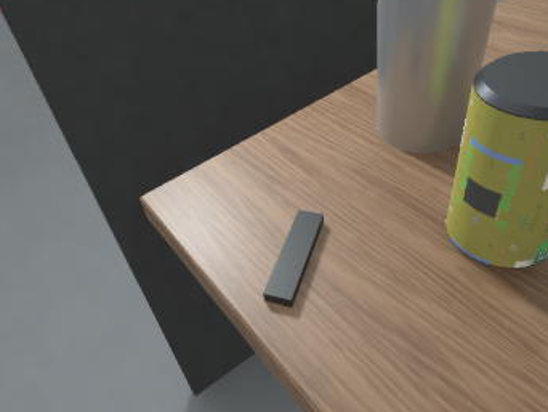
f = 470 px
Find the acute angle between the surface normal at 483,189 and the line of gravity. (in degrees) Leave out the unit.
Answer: 90
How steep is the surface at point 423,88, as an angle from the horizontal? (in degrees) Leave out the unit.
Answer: 88
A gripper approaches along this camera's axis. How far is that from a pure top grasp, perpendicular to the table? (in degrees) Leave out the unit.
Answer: 46
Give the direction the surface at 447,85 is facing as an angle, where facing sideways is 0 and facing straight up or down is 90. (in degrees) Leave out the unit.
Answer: 2
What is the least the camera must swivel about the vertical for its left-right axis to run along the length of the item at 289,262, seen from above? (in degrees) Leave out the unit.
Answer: 71
